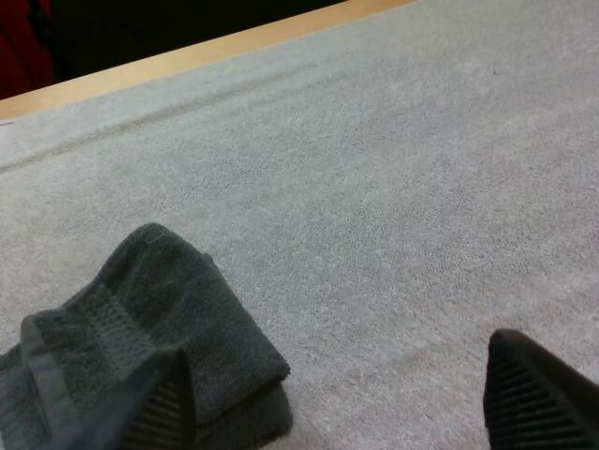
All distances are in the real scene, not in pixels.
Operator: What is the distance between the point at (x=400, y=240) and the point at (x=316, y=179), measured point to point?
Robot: 7.4 centimetres
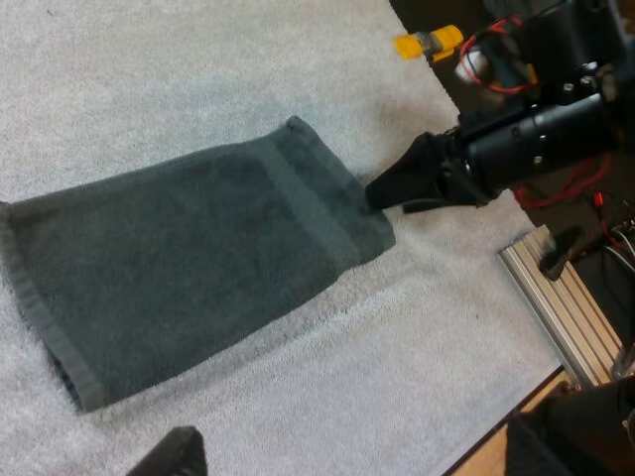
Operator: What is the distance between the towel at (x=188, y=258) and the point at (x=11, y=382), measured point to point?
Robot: 13.5 centimetres
